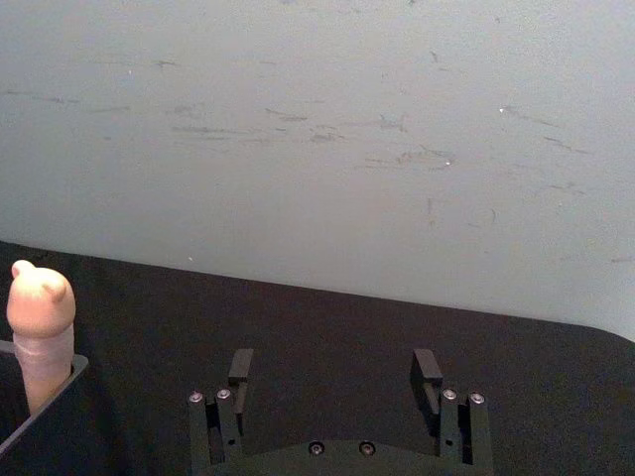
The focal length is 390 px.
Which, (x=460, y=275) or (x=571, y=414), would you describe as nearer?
(x=571, y=414)

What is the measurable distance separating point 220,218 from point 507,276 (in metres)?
0.307

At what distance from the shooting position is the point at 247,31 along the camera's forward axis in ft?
1.125

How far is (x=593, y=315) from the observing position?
0.408 meters

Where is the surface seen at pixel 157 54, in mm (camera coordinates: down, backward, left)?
(-172, -362, 147)

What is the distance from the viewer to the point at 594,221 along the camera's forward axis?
0.367 metres

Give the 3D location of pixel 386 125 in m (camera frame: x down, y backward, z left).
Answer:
(-0.104, -0.358, -0.065)

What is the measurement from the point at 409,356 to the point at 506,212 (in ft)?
0.548

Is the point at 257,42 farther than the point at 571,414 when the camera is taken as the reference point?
Yes

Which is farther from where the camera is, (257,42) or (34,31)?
(34,31)

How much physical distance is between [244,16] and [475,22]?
194 mm

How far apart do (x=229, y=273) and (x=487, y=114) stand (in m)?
0.310

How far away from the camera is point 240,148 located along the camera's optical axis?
38.7 cm

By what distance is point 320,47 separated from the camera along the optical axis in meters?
0.339

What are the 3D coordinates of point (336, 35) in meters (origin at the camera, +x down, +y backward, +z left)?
(-0.175, -0.334, -0.019)

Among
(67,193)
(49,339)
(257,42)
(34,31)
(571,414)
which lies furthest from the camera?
(67,193)

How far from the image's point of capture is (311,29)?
0.335 m

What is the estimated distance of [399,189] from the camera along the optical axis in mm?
381

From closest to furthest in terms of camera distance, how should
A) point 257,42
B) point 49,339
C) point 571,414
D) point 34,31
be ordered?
point 49,339
point 571,414
point 257,42
point 34,31

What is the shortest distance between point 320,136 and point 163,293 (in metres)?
0.225

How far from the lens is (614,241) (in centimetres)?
37.2

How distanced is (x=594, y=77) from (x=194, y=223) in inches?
15.60

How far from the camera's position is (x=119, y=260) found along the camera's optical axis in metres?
0.451
